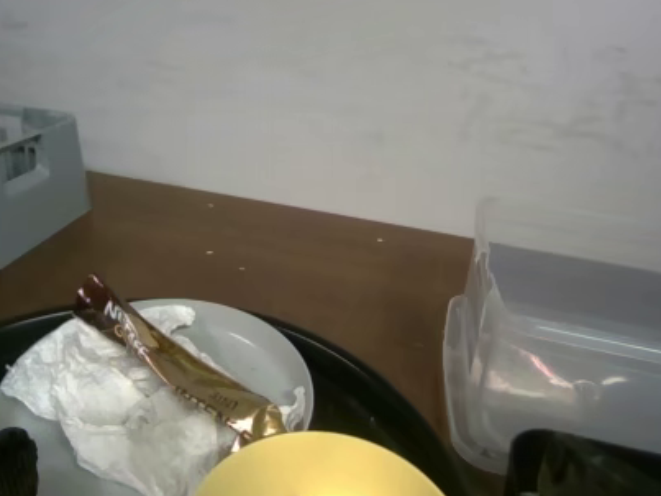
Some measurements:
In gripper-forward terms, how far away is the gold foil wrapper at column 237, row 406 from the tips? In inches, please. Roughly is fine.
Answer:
Something like 7 in.
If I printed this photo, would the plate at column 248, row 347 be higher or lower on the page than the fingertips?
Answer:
The plate at column 248, row 347 is higher in the photo.
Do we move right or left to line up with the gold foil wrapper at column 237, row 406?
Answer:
That's left.
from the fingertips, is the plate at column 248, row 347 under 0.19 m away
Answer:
no
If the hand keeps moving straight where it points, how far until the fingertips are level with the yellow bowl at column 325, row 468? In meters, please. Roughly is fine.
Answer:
Close to 0.12 m.
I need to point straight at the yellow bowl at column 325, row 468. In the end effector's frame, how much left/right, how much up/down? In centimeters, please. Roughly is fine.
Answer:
To line the gripper up with the yellow bowl at column 325, row 468 in its own frame, it should move 2 cm to the right and 12 cm down.
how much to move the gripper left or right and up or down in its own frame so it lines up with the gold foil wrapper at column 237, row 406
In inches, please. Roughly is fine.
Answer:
Move 1 in to the left and 5 in down.
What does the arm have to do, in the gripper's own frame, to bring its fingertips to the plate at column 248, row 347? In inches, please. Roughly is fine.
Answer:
Using the gripper's own axes, the move from the fingertips to the plate at column 248, row 347 is 1 in to the left, 6 in down and 10 in forward.
